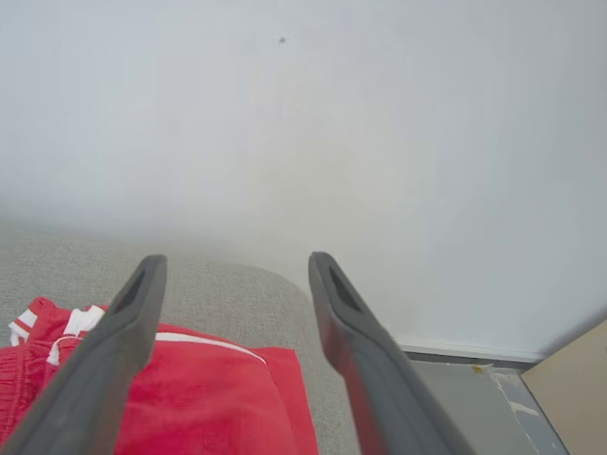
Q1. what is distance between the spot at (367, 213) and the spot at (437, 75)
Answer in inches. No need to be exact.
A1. 7 inches

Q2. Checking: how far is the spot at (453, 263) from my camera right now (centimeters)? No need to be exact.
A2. 61 centimeters

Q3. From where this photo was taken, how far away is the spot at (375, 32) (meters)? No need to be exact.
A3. 0.39 meters

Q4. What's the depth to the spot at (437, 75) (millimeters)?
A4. 430 millimeters

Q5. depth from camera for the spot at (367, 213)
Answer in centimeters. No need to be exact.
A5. 52 centimeters

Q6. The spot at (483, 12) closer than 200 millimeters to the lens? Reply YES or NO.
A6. NO

